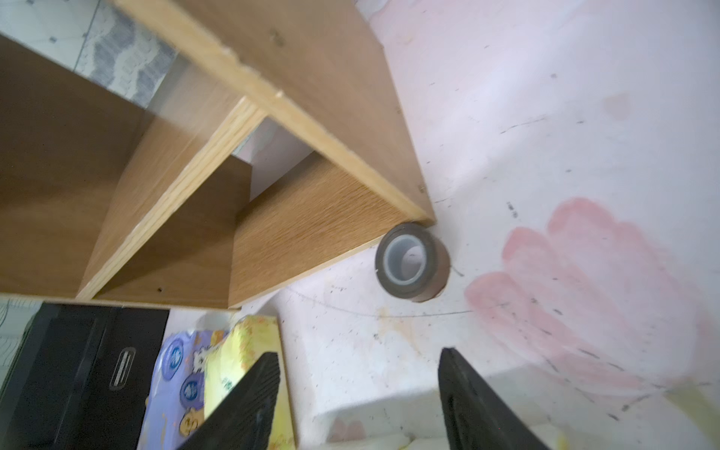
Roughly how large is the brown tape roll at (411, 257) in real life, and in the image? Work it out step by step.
Real span ≈ 6.0 cm
Edge pixels: (381, 240), (442, 289)
Span in the image = √((442 - 381)² + (289 - 240)²) = 78 px
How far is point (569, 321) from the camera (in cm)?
15.0
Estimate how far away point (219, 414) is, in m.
0.066
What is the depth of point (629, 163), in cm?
15.3
